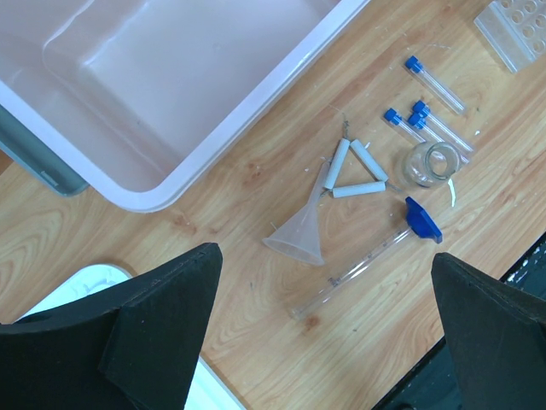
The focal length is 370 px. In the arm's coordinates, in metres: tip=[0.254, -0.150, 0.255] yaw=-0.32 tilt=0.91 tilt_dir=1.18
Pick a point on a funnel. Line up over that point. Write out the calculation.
Funnel: pixel (293, 239)
Going straight down, the gripper lands at: (309, 235)
Error right in the picture ≈ -0.016 m
Error up in the picture ≈ -0.004 m
Picture right, in the arm's axes = (cos(yaw), sin(yaw)) = (cos(-0.32), sin(-0.32)) = (0.949, -0.315)
Picture up, in the arm's axes = (-sin(yaw), cos(yaw)) = (0.315, 0.949)
Move = error right × picture right + error up × picture up = -0.016 × (0.949, -0.315) + (-0.004) × (0.315, 0.949) = (-0.016, 0.001) m
New position = tip + move = (0.254, -0.150) + (-0.016, 0.001) = (0.238, -0.149) m
Length of the move = √((-0.016)² + 0.001²) = 0.016 m
Already lined up (within 0.02 m)? 0.016 < 0.02, so yes
